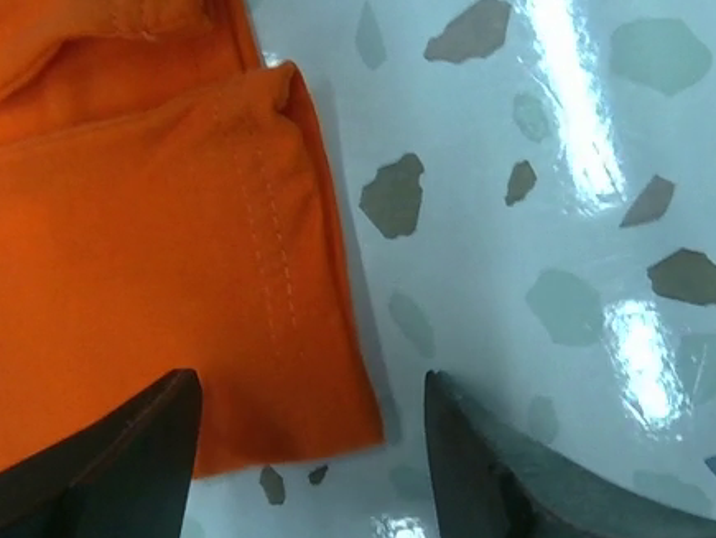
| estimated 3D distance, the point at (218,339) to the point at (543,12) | 4 in |
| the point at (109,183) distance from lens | 6 in |
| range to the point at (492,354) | 6 in |
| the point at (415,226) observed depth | 6 in |
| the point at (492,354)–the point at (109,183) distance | 4 in |
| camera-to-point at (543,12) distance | 6 in |
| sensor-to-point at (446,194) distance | 6 in |
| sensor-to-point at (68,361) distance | 6 in |
